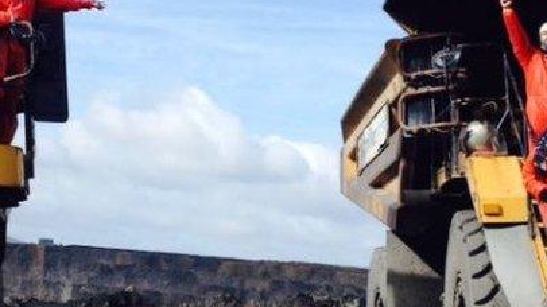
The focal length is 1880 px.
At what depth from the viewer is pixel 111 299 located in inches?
737

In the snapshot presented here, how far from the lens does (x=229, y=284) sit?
2166cm

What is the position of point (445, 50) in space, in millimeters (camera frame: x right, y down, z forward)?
(972, -583, 10660)

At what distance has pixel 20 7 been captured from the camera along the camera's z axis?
10.00 meters

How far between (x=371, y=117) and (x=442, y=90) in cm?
241

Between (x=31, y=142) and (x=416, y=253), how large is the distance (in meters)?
2.82

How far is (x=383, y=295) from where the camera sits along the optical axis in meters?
13.6

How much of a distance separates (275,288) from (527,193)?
40.6ft

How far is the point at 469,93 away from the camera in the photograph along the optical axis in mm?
10760

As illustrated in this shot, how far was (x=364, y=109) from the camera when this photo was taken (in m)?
13.6

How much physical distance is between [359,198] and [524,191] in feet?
13.3

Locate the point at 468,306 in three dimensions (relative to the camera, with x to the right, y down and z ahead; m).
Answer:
(1.01, 0.79, 9.81)

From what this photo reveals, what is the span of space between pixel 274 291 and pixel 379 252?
770cm

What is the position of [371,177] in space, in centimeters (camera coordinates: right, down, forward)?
(66, 16, 1281)

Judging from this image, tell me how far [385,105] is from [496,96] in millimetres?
1395

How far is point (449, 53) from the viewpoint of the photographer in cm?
1060

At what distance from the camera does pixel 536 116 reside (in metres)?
9.79

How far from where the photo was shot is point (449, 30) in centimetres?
1088
